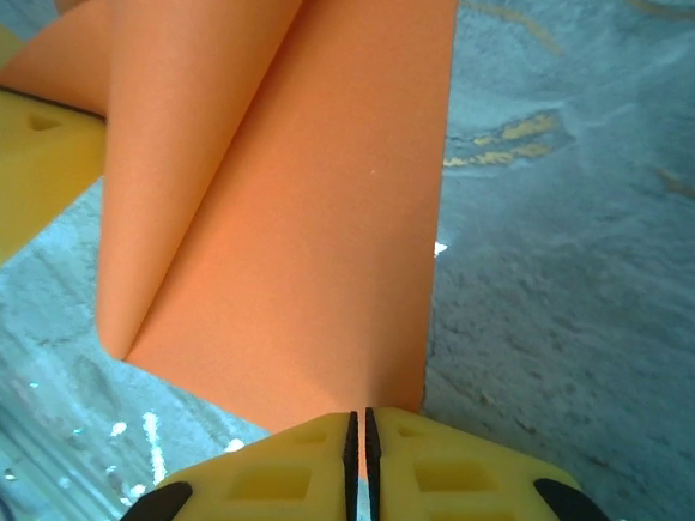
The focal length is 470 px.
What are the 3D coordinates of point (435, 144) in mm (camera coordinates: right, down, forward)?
(13, -17, 67)

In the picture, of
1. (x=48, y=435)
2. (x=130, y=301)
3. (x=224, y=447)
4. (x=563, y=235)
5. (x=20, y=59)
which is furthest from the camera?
(x=48, y=435)

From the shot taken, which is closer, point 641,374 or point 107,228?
point 641,374

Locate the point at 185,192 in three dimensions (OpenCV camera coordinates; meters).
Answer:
(-0.032, -0.013, 0.092)

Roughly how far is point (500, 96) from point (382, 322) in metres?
0.044

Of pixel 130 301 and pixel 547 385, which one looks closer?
pixel 547 385

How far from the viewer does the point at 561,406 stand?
71 millimetres

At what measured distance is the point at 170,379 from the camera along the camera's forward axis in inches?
5.61

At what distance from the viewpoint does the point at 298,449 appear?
73 millimetres

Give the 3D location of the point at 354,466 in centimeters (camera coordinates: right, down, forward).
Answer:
(0.1, 3.3, 7.5)

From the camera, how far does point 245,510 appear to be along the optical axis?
2.28 inches

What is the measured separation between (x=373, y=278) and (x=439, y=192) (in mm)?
21

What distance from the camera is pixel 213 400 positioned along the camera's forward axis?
0.132m

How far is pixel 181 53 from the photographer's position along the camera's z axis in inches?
2.66

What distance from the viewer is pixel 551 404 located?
72mm

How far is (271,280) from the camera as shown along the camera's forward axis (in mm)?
98

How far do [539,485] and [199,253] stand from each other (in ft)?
0.271

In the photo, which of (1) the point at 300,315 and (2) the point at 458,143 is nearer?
(2) the point at 458,143

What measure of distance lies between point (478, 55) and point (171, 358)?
0.381 ft

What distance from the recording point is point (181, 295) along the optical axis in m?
0.120

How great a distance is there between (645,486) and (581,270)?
1.38 inches

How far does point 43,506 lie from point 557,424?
0.387 m

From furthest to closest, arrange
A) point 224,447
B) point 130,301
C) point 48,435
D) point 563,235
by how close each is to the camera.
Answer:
point 48,435
point 224,447
point 130,301
point 563,235
